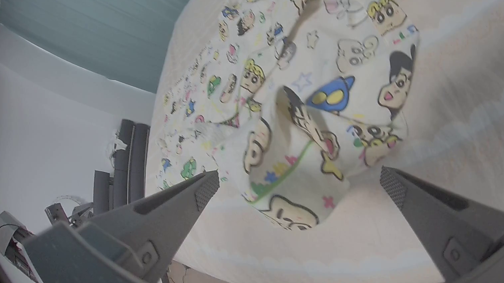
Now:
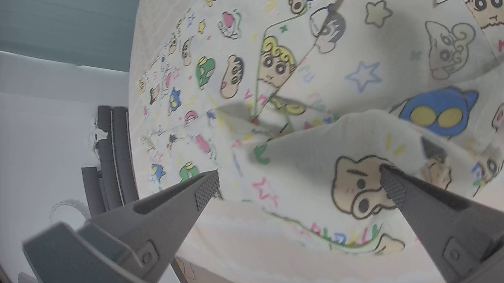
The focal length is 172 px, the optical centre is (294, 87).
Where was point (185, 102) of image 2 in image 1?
[197, 109]
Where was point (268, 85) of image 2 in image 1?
[246, 91]
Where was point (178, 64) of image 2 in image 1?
[196, 82]
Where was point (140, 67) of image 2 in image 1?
[167, 85]
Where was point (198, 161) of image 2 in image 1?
[198, 155]
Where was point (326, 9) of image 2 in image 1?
[282, 41]
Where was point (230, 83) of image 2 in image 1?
[227, 93]
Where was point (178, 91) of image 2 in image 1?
[193, 102]
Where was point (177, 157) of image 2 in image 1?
[182, 154]
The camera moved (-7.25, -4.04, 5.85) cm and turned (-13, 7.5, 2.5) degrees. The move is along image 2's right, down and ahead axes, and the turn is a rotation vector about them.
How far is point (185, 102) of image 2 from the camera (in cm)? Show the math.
Same point in image 1: (197, 109)
Lens distortion: too large to triangulate
Depth by eye ≈ 25.4 cm
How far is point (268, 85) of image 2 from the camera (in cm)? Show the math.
Same point in image 1: (246, 91)
Lens distortion: small
With the camera's turn undone = (246, 91) rotated by (13, -7.5, -2.5) degrees = (219, 53)
Shift in x = 219 − 268 = -49 px
Pixels from centre = 219 − 294 = -75 px
Depth = (focal length × move right − pixels from centre × move ahead) ÷ shift = (172 × (-7.25) − (-75) × 5.85) ÷ (-49) = (-1247 − (-438.75)) ÷ (-49) = -808.25 ÷ (-49) = 16.5 cm
